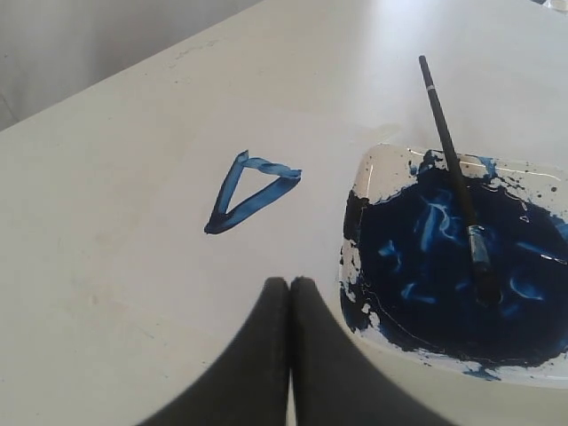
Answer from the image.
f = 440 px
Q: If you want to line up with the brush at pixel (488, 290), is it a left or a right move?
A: right
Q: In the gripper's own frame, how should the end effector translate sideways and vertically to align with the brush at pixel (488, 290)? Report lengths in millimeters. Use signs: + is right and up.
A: [184, -149]
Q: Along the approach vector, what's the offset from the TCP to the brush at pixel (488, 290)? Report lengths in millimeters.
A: 240
